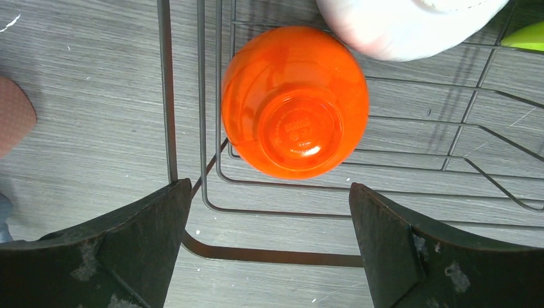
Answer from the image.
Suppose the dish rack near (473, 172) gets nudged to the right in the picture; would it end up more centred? no
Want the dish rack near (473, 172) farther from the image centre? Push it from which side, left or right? left
